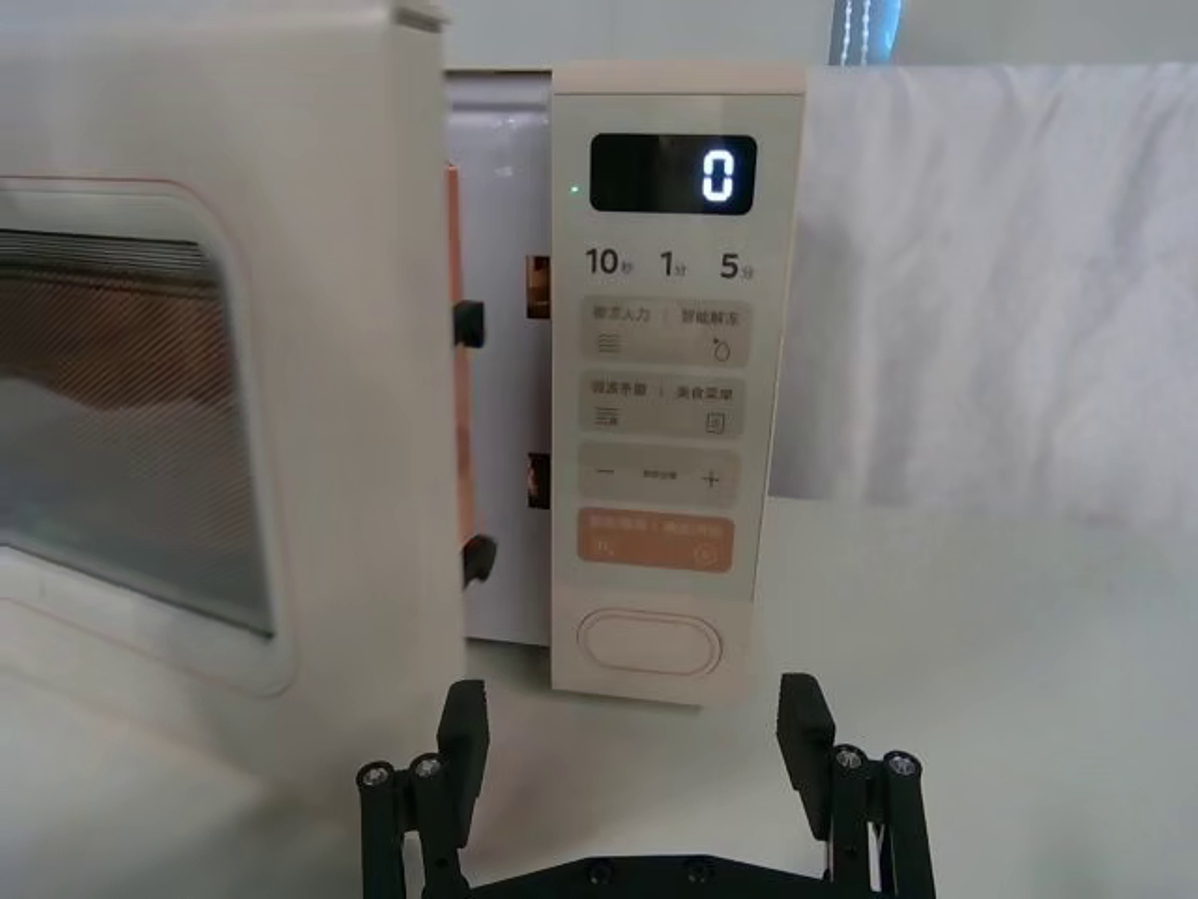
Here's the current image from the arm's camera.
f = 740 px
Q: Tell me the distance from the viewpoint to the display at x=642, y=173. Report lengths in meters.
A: 0.235 m
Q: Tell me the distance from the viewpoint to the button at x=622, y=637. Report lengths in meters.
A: 0.295 m
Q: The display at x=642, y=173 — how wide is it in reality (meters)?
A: 0.023 m
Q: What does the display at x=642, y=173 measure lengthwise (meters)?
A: 0.052 m
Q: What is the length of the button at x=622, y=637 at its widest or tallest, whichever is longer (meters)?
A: 0.057 m
